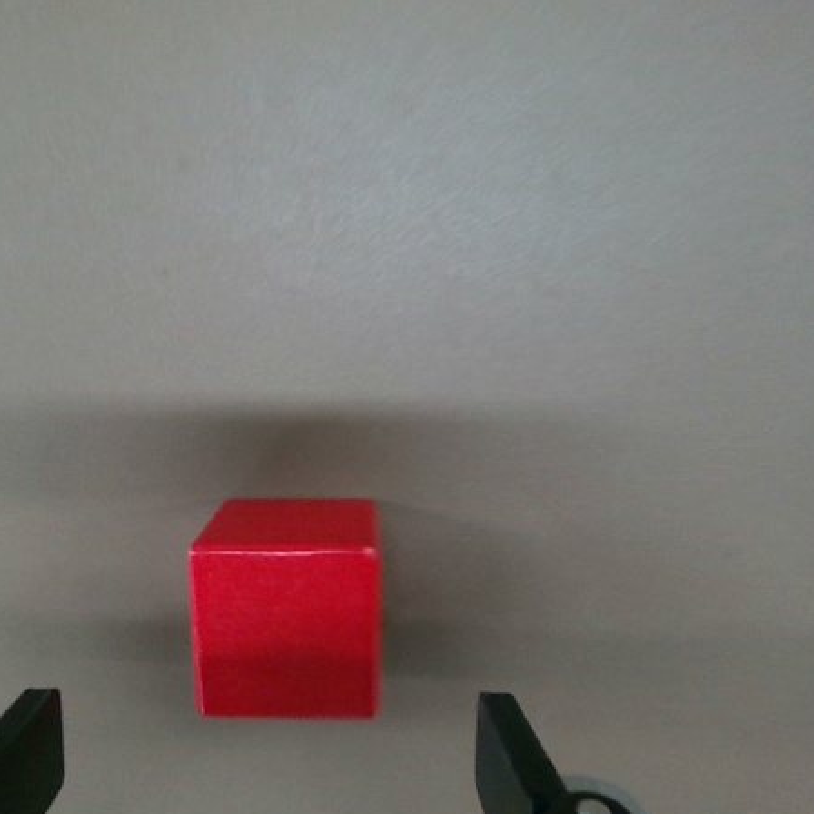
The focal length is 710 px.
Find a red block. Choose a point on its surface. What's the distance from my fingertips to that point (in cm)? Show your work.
Where the fingertips would meet: pixel (272, 708), depth ≈ 16.4 cm
Red block: pixel (284, 571), depth ≈ 18.0 cm
Forward = object depth - fingertip depth = 18.0 - 16.4 = 1.6 cm
Right of the fingertips ≈ 0.2 cm
Down from the fingertips ≈ -2.9 cm
Total distance = √(forward² + right² + down²) = √(1.6² + 0.2² + (-2.9)²) = 3.3 cm
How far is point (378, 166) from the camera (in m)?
0.20
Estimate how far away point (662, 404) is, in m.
0.21
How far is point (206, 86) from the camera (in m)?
0.20
